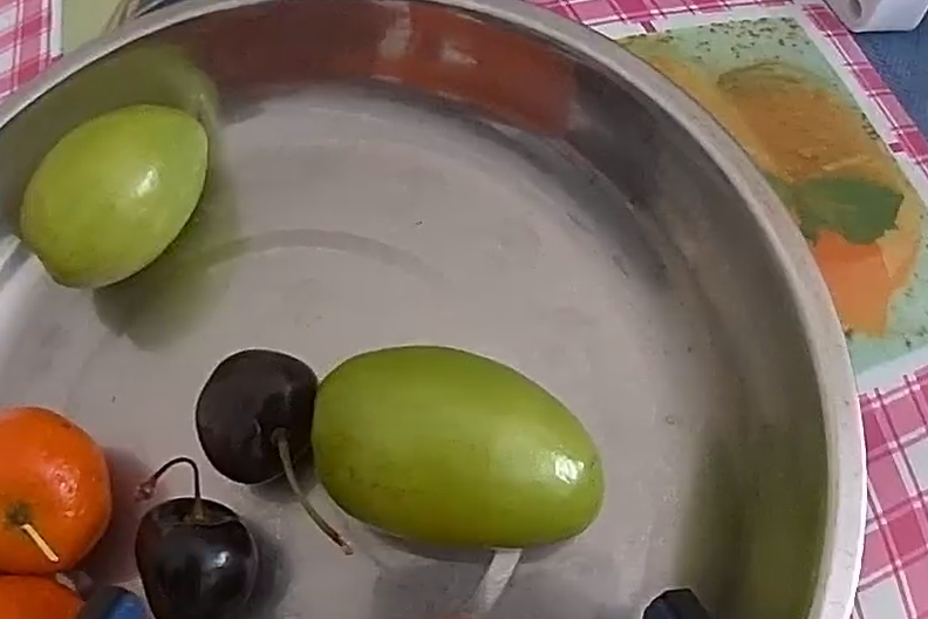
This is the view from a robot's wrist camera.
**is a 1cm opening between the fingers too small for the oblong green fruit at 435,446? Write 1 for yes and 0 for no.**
1

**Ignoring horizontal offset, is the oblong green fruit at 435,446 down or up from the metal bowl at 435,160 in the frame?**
Down.

